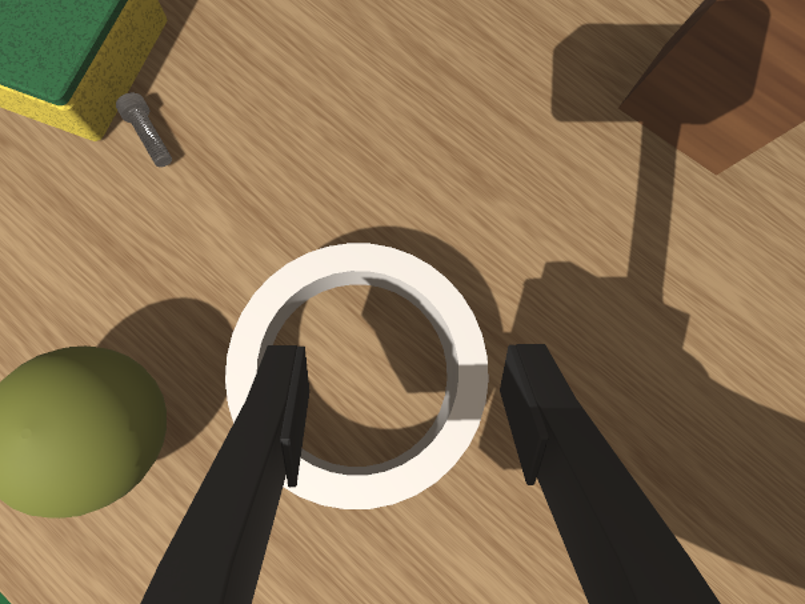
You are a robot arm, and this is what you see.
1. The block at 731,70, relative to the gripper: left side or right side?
The answer is right.
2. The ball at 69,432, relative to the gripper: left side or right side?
The answer is left.
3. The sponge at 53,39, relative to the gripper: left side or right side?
The answer is left.
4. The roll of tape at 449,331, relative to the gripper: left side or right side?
The answer is right.
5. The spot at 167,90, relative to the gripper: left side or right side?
The answer is left.
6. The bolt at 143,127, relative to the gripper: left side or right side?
The answer is left.
